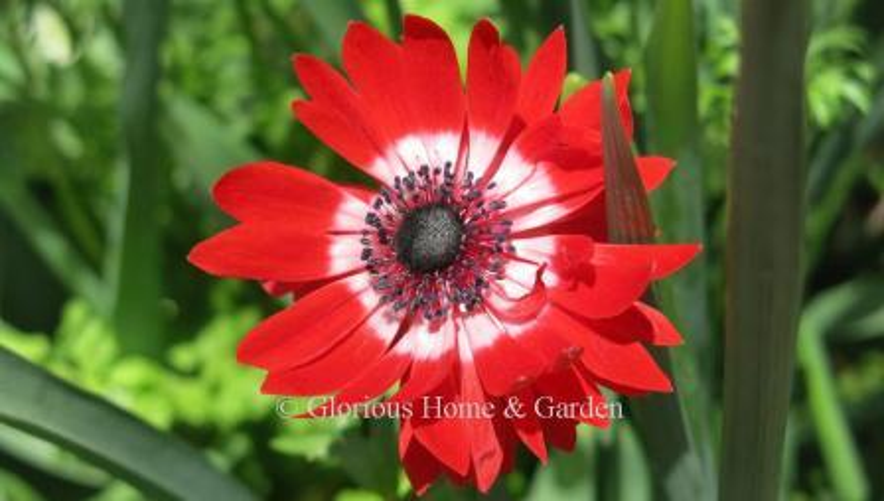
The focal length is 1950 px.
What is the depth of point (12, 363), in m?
0.266
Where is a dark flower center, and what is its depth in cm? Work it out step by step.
Position in the image: (435, 241)
Edges: (393, 310), (474, 178)
Size in pixels = √((474 - 393)² + (310 - 178)²) = 155 px
Real size ≈ 2.3 cm
Depth = focal length · real size / size in pixels = 1950 · 2.3 / 155 = 28.9 cm
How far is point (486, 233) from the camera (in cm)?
29.0
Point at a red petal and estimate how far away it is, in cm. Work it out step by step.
Position in the image: (277, 253)
Edges: (190, 251), (360, 255)
Size in pixels = √((360 - 190)² + (255 - 251)²) = 170 px
Real size ≈ 2.4 cm
Depth = focal length · real size / size in pixels = 1950 · 2.4 / 170 = 27.5 cm
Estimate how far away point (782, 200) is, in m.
0.225
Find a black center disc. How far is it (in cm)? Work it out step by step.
Position in the image: (429, 239)
Edges: (405, 265), (454, 214)
Size in pixels = √((454 - 405)² + (265 - 214)²) = 71 px
Real size ≈ 1.1 cm
Depth = focal length · real size / size in pixels = 1950 · 1.1 / 71 = 30.2 cm
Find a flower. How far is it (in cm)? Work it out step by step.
Position in the image: (450, 249)
Edges: (296, 56), (592, 423)
Size in pixels = √((592 - 296)² + (423 - 56)²) = 471 px
Real size ≈ 6.7 cm
Depth = focal length · real size / size in pixels = 1950 · 6.7 / 471 = 27.7 cm
